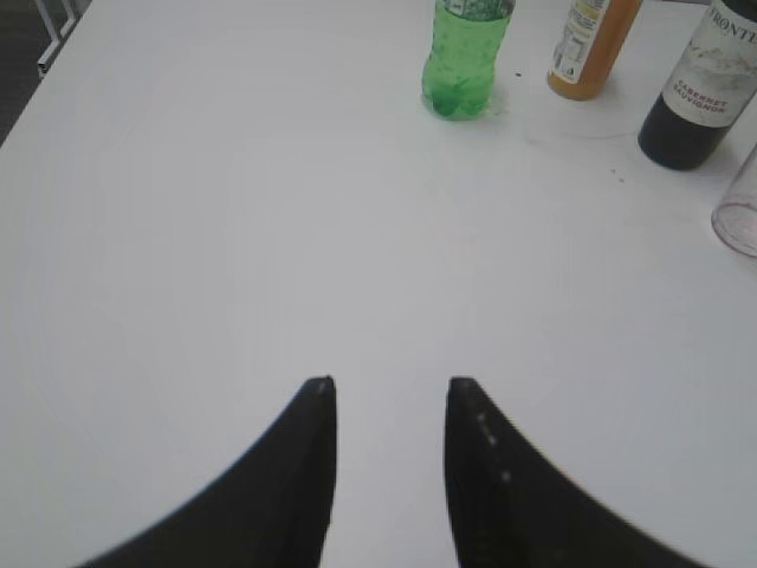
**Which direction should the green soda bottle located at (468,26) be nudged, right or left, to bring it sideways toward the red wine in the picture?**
right

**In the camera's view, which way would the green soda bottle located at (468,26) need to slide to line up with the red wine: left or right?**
right

